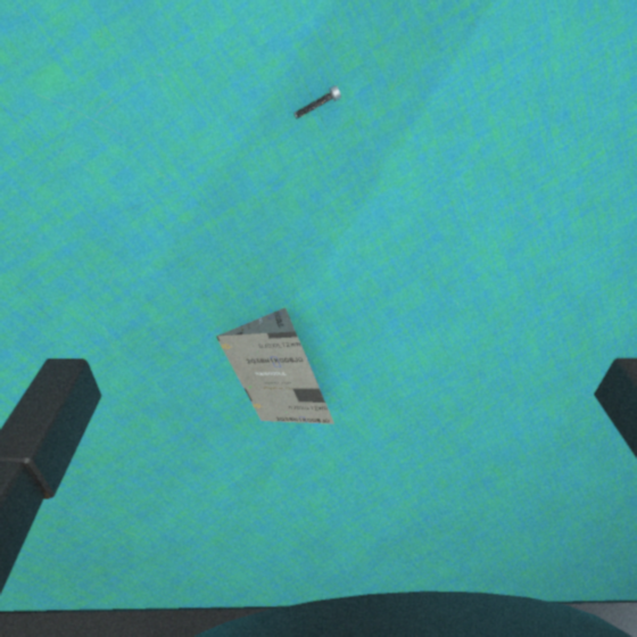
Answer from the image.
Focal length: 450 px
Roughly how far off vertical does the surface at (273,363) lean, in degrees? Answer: 55 degrees
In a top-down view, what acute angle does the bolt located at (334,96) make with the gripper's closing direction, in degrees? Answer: 27 degrees
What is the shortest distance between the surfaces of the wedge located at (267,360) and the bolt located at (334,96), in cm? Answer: 14.0cm
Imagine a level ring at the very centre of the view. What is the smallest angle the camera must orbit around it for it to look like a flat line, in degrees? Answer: 60 degrees
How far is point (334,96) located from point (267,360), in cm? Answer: 19.5cm
